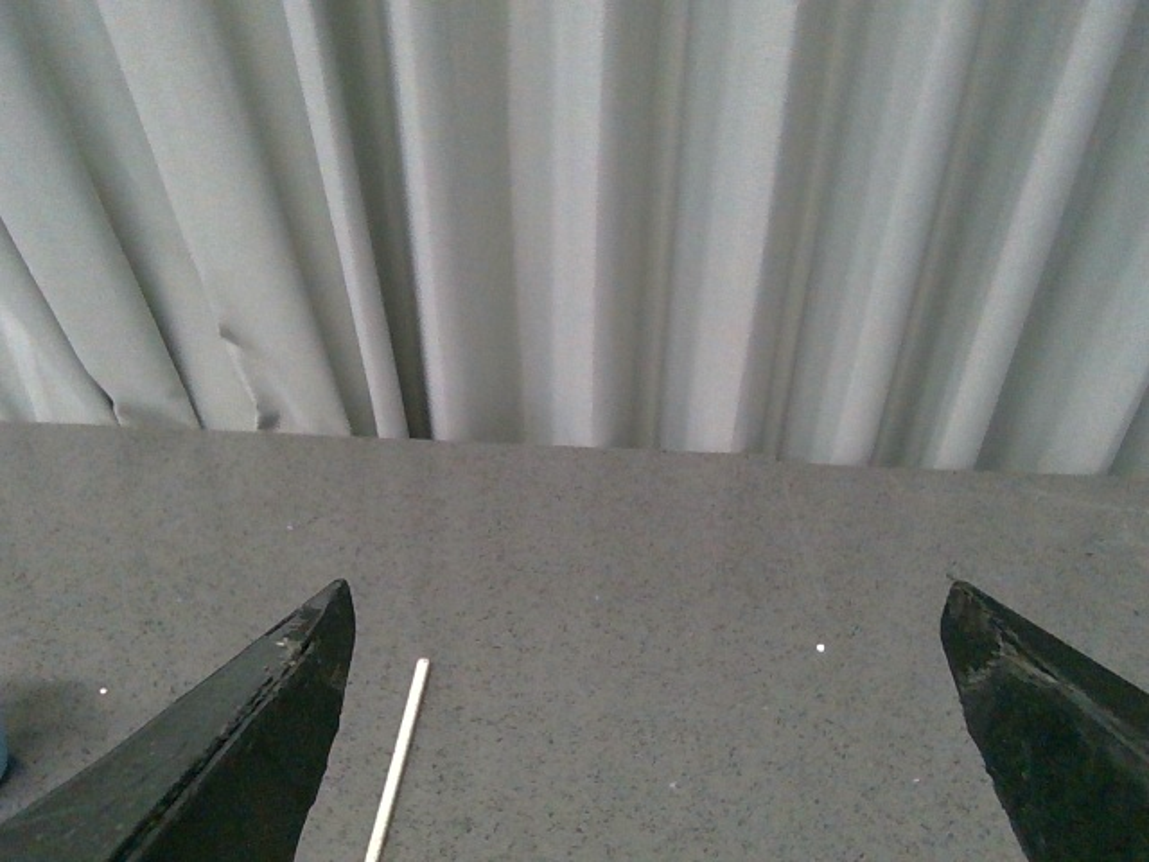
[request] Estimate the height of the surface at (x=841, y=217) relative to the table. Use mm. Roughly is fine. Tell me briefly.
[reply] It's 212 millimeters up.
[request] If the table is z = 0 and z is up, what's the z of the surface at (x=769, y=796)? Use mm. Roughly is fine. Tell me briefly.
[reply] It's 0 millimeters up.
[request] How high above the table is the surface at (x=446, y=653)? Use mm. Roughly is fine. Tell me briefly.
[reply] Its height is 0 millimeters.
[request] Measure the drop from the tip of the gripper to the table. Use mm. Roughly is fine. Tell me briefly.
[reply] The tips are 288 millimeters up.
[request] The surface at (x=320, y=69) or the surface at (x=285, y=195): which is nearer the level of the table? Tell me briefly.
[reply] It's the surface at (x=285, y=195).
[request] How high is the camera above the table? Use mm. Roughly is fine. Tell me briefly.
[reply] The camera is at 359 millimeters.
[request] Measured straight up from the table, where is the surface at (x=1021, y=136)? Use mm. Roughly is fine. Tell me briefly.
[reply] It's 281 millimeters up.
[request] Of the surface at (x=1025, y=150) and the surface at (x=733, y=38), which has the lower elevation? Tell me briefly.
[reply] It's the surface at (x=1025, y=150).
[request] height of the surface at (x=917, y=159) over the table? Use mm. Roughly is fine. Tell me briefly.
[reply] It's 266 millimeters up.
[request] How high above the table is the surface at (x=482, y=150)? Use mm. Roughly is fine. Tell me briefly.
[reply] Its height is 260 millimeters.
